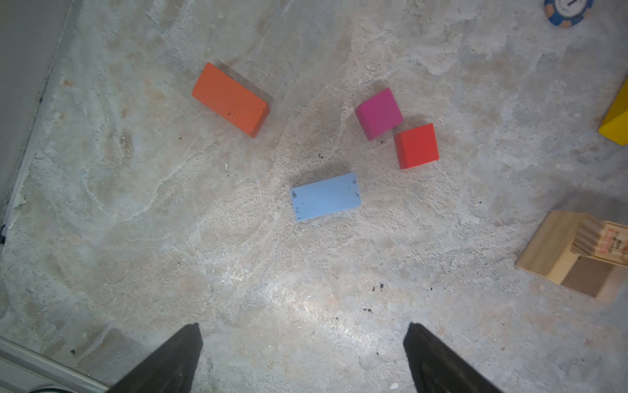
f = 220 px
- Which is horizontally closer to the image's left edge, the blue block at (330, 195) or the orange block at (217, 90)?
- The orange block
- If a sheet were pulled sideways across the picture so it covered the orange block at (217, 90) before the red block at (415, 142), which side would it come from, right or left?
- Left
